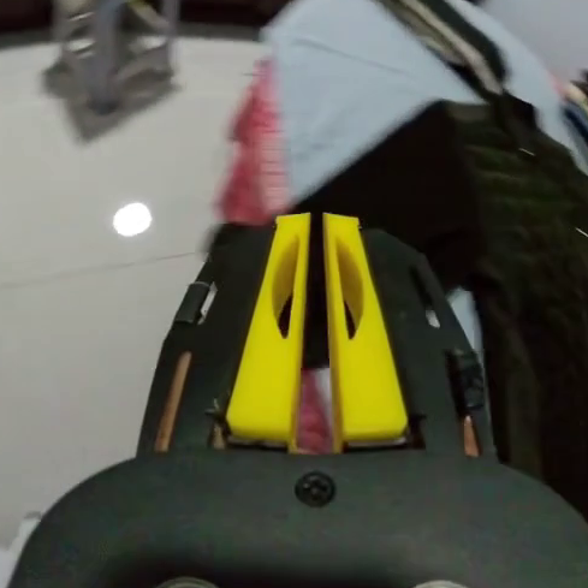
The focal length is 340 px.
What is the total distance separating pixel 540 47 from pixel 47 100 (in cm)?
195.4

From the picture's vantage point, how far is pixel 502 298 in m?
0.354

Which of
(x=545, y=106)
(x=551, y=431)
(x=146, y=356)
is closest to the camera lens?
(x=551, y=431)

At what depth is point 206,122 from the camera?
114.1 centimetres

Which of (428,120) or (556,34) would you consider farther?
(556,34)

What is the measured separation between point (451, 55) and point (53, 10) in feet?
5.200

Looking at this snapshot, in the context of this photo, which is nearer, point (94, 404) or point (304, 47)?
point (304, 47)

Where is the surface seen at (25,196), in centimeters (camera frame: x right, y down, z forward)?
(-88.0, -26.6, 88.0)

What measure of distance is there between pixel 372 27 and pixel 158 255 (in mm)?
858

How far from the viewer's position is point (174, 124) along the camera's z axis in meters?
1.097

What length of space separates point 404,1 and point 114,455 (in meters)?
1.283

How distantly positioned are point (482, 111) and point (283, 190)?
1.374 feet

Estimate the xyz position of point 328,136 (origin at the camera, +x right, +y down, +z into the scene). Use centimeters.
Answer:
(3.7, -17.2, 34.4)

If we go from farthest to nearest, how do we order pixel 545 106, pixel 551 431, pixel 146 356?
pixel 146 356
pixel 545 106
pixel 551 431

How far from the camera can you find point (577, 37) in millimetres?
727

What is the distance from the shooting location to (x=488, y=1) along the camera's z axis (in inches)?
37.67

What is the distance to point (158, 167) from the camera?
1.051 m

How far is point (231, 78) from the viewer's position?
3.985 ft

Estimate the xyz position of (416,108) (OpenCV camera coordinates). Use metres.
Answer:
(0.176, -0.260, 0.415)

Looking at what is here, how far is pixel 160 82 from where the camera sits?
110.2cm

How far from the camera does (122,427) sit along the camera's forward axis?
0.885 metres

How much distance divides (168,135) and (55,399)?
3.076 feet

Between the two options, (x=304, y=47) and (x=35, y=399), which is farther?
(x=35, y=399)
